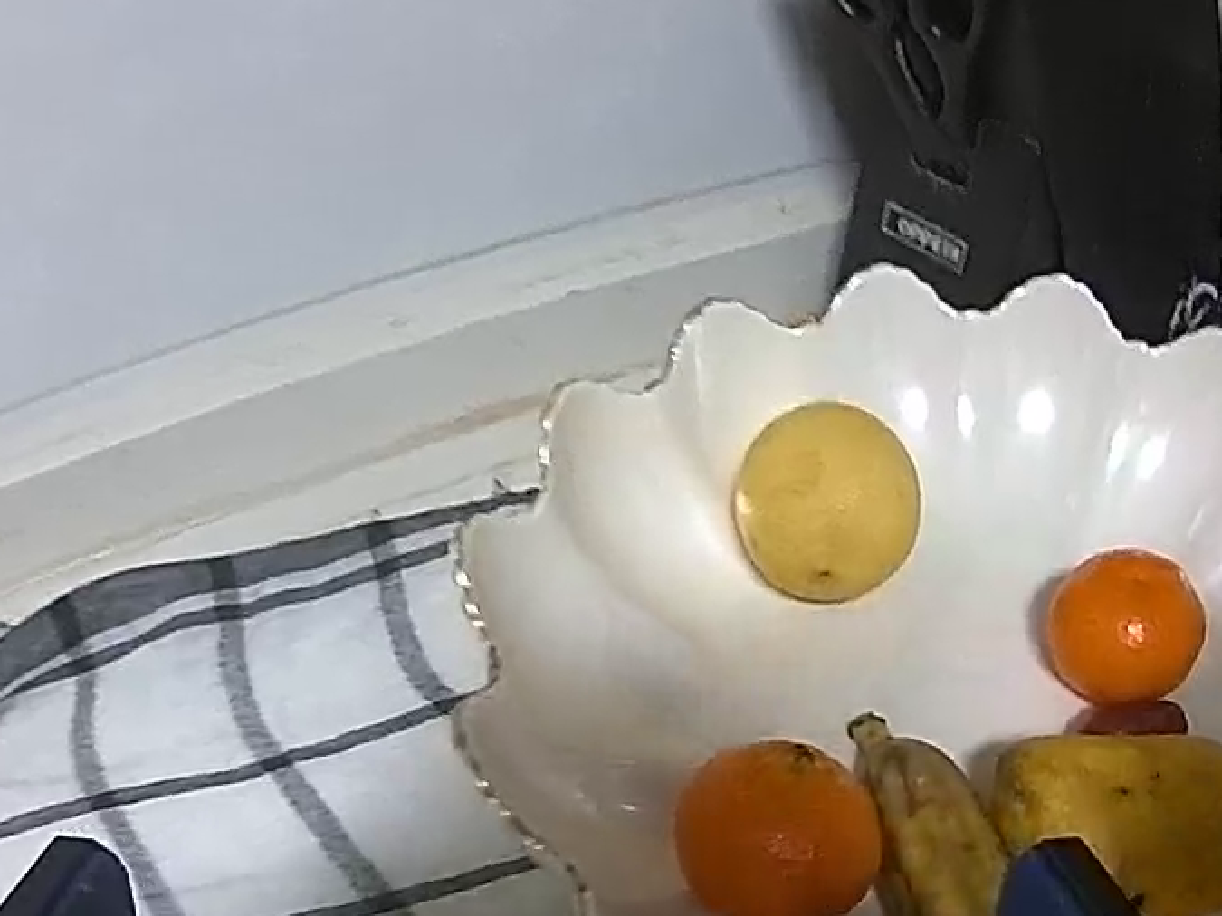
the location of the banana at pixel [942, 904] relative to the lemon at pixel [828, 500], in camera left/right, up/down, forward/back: 0.4 in to the right, 3.6 in down and 3.0 in back
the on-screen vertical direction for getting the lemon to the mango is down
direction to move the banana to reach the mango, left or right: right
